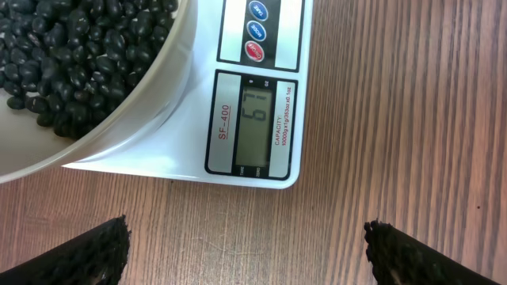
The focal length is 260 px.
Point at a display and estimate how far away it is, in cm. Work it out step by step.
Position in the image: (252, 150)
Endpoints: (251, 165), (258, 88)
Size in the image = √((258 − 251)² + (165 − 88)²) = 77 px
True size ≈ 5.1 cm
Depth = focal length × true size / size in the image = 260 × 5.1 / 77 = 17.2 cm
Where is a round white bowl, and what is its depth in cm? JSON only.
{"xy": [34, 150], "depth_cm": 13.2}
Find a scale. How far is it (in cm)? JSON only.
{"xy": [227, 139], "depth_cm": 16.5}
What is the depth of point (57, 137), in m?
0.139
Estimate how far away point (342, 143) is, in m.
0.184
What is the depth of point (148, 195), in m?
0.182
